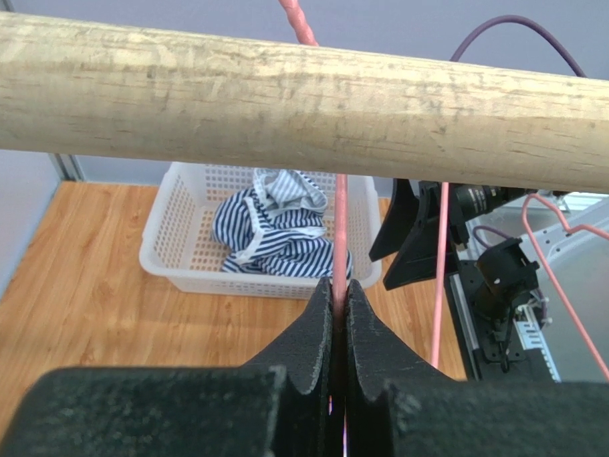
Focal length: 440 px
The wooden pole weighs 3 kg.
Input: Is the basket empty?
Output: No, there is a striped cloth in it.
Input: Tell me the distance from the camera to point (5, 30). Measure in centimeters. Digits only.
Output: 9.2
Input: Where along the depth axis is point (125, 79), counting from the camera? Measure in centimeters. Digits only.
Output: 9.0
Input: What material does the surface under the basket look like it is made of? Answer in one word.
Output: Wood
Input: Is it point (505, 249) or point (57, 61) that's closer to the camera?
Output: point (57, 61)
Input: is the wooden rod at (310, 100) more distant from the lens than point (211, 323)
True or false?
Output: false
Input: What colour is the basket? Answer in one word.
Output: White
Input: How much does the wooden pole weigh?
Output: 3 kg
